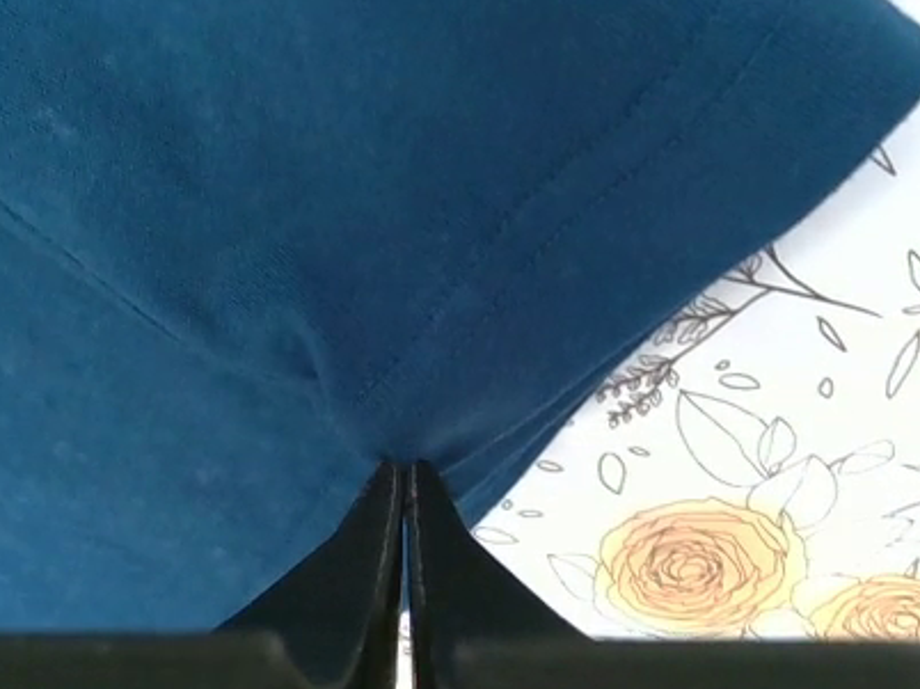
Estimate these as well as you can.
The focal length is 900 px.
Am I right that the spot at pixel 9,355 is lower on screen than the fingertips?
No.
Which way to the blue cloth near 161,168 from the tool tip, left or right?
Left.
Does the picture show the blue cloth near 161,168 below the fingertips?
No.
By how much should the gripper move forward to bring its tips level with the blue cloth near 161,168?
2.2 cm.
